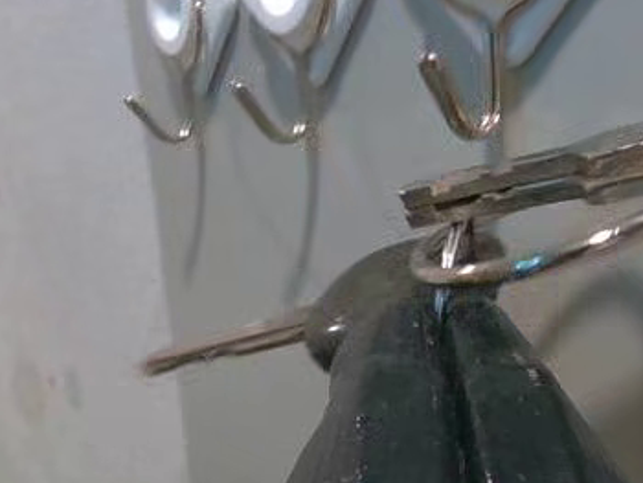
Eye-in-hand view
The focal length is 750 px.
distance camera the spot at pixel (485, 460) The z-distance from the camera to the spot at pixel (485, 460) is 6.3 cm.
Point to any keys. (568, 177)
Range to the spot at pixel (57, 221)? The camera sees the spot at pixel (57, 221) at a depth of 36.6 cm.
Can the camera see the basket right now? no
